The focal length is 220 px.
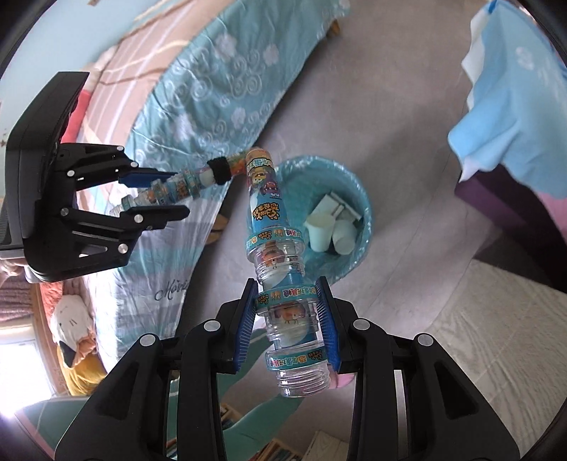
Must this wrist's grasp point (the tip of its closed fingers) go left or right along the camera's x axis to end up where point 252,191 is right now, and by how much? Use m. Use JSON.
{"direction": "left", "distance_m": 0.024}

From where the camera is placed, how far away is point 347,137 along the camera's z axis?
23.30 inches

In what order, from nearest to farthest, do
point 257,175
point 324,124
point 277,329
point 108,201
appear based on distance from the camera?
point 277,329 < point 257,175 < point 108,201 < point 324,124

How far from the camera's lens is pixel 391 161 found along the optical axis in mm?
541

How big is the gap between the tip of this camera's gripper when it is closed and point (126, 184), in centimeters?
15.7

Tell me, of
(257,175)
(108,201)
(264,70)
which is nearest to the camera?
(257,175)

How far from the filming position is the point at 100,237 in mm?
104

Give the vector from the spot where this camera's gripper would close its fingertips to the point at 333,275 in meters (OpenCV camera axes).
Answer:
(0.078, 0.038, 0.230)

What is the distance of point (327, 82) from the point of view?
60.8cm

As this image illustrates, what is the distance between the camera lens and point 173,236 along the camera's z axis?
0.53 metres

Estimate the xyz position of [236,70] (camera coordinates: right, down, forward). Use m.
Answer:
(-0.117, -0.377, 0.395)

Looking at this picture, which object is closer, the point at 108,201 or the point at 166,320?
the point at 108,201

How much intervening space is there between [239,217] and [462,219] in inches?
28.13

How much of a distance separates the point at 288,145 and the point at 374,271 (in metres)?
0.47

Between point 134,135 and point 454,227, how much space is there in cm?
81.1

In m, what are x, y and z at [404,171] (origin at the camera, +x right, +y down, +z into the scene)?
(0.329, -0.168, 0.527)

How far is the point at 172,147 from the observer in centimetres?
39.5

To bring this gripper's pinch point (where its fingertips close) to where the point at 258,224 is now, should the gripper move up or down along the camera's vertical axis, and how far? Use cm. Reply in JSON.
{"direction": "up", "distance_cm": 4.1}

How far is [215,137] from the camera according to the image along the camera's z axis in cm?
46.9

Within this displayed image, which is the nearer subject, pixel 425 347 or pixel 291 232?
pixel 425 347

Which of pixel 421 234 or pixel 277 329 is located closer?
pixel 277 329

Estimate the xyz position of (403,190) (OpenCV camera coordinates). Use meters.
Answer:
(0.320, -0.113, 0.531)

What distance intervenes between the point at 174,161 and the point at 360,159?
49.2 cm

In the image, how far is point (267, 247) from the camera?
0.376ft

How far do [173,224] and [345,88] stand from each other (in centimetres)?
66.9

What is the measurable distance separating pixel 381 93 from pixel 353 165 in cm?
27.1

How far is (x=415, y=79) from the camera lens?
1.580 feet
